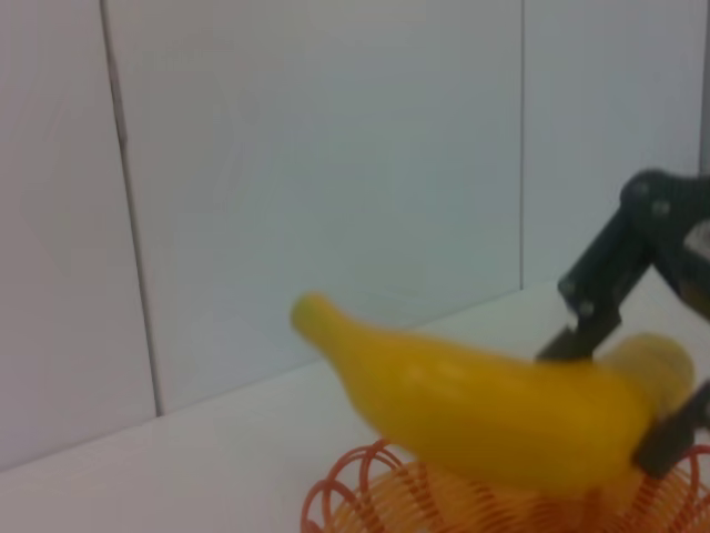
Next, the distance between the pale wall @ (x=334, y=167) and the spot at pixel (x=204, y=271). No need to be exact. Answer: 5 inches
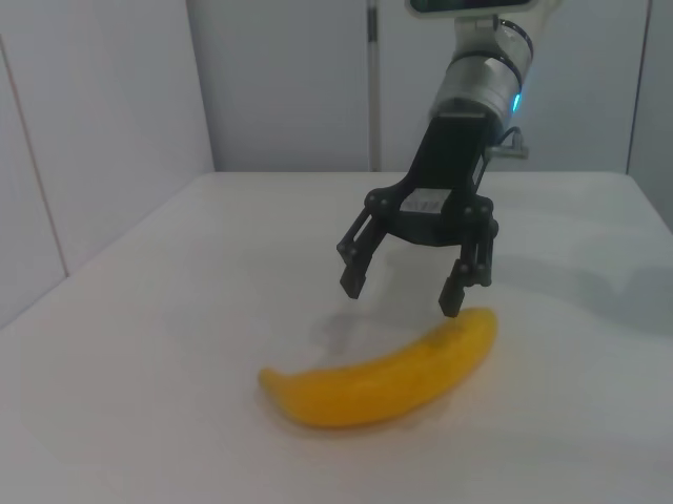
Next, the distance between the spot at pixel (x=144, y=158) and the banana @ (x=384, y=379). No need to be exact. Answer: 19 inches
